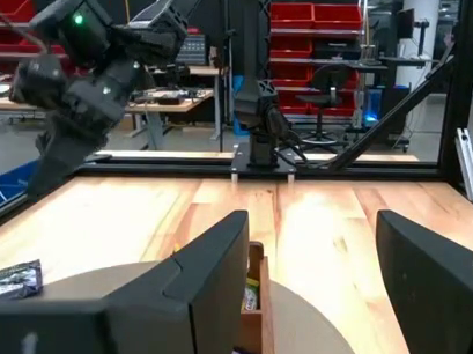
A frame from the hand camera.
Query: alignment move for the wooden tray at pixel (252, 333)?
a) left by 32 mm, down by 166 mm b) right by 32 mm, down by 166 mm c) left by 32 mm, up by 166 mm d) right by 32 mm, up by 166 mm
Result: a
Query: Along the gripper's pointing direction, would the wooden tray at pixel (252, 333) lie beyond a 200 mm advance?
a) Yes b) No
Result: b
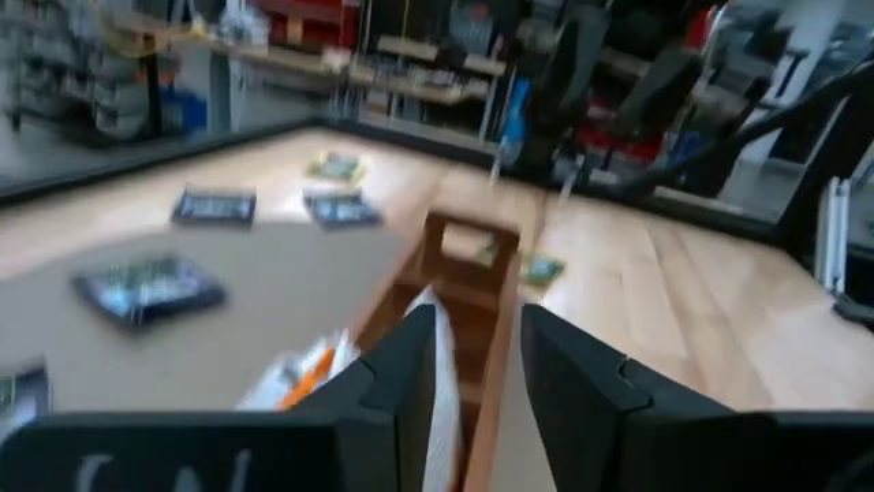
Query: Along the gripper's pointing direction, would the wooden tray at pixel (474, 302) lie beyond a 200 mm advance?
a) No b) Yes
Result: a
